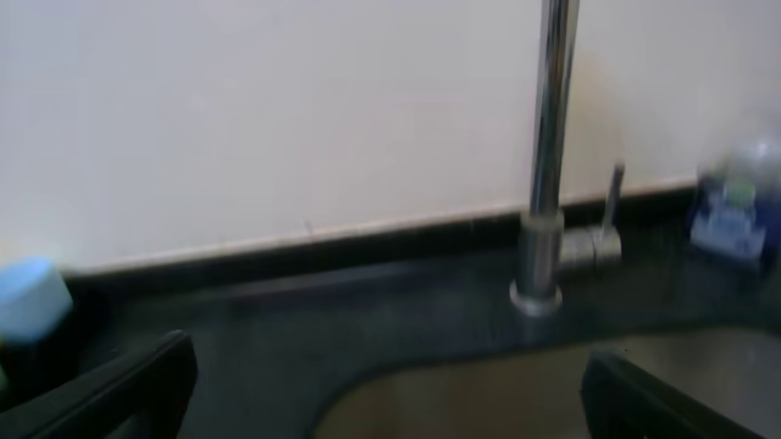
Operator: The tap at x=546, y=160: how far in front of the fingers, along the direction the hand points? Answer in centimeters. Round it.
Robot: 23 cm.
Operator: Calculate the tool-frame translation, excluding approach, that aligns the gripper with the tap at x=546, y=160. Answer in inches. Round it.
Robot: Right 5 in, down 1 in.
